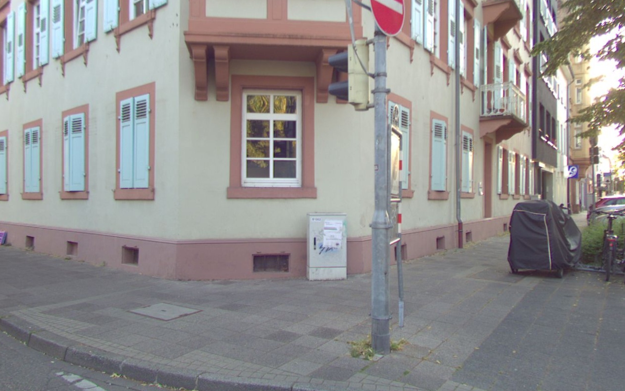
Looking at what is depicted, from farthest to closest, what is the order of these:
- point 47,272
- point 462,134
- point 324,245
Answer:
point 462,134 > point 47,272 > point 324,245

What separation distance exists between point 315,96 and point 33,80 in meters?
8.45

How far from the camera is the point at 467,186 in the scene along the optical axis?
13732 millimetres

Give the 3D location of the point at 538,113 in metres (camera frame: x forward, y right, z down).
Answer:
(23.99, 10.85, -3.81)

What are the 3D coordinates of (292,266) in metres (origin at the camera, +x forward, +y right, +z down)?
(7.99, -0.33, 1.12)

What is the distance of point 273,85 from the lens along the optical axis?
803cm

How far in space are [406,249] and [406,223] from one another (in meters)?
0.51

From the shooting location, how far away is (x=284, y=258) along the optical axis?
8.18 metres

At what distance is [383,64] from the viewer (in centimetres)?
439

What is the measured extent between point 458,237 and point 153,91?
8.34 metres

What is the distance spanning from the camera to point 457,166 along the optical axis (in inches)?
499

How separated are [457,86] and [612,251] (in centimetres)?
565

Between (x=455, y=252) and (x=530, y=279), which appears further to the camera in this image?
(x=455, y=252)

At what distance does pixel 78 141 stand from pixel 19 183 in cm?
407

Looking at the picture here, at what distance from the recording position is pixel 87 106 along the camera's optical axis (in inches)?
398

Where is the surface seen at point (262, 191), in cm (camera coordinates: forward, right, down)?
(799, -82, -7)

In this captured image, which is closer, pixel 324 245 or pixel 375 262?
pixel 324 245

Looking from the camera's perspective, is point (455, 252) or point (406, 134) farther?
point (455, 252)

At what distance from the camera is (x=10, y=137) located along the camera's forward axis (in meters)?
13.5

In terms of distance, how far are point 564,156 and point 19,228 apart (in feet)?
108

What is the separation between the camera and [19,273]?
29.1 feet

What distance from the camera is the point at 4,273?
29.2 feet

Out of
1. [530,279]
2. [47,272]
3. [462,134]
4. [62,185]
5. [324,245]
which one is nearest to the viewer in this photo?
[324,245]
